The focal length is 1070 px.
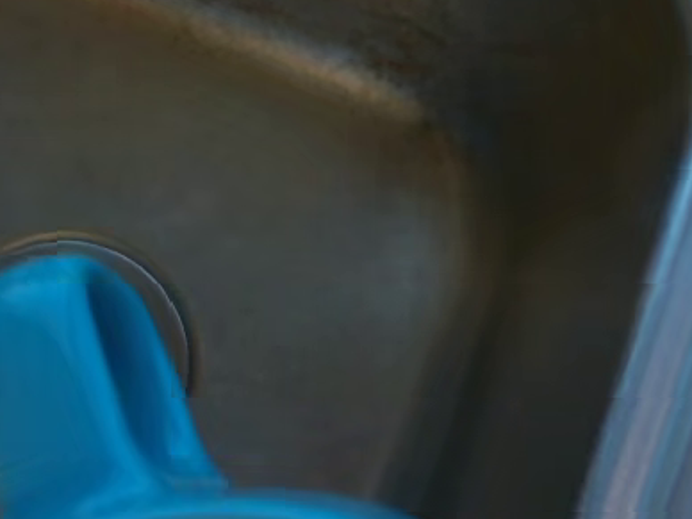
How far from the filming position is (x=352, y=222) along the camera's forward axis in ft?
1.246

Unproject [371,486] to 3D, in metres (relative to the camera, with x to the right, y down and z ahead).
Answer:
(0.009, 0.078, 0.367)

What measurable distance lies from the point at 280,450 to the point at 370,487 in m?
0.033

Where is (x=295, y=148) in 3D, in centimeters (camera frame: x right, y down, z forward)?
(-1.8, -4.0, 38.2)

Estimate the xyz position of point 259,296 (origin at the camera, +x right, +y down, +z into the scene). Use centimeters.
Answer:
(-3.0, 1.3, 37.4)

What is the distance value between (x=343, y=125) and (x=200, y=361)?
98mm

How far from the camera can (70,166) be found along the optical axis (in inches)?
14.79

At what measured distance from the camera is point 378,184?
15.04 inches

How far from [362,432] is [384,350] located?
0.096 feet

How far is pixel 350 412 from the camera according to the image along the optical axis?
37.0 cm

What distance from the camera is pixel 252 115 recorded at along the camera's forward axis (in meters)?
0.382

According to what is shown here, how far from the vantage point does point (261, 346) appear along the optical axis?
1.219ft

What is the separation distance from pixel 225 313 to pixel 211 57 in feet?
0.303

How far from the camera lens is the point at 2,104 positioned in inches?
14.86

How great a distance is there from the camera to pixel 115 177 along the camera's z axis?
37.6 centimetres

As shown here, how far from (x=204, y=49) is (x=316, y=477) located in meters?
0.157

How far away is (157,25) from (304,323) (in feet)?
0.394

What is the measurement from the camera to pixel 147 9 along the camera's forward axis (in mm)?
384
